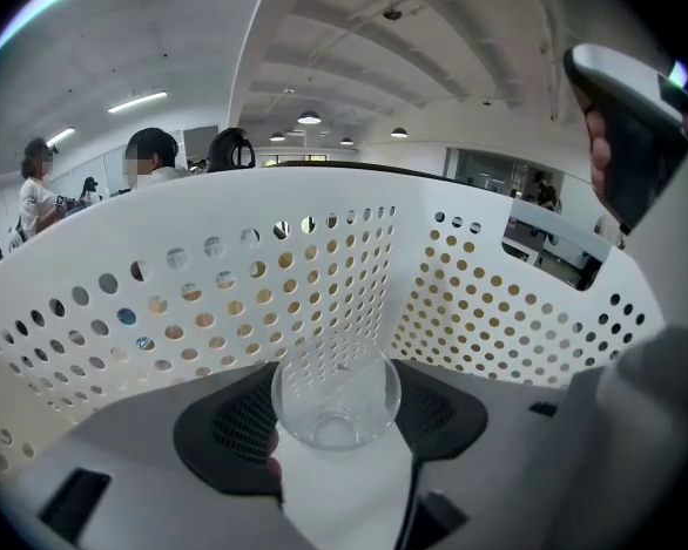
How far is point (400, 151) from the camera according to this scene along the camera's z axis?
5.41 metres

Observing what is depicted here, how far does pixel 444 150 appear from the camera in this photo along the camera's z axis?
14.680ft

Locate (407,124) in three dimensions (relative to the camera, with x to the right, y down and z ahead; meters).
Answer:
(2.274, -5.163, 4.864)

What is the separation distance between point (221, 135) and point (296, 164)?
0.34 metres

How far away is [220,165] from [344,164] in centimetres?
57.2

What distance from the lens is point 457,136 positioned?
403.4 centimetres

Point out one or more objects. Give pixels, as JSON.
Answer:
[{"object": "clear cup", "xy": [335, 400]}]

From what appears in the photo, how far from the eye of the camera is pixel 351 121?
5.64 meters

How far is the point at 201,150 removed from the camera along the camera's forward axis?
122.13 inches

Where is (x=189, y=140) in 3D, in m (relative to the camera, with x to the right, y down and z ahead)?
(-3.698, -3.329, 2.749)

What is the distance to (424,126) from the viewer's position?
4.53 meters

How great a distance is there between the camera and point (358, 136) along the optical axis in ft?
20.36

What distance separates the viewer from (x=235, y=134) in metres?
0.45
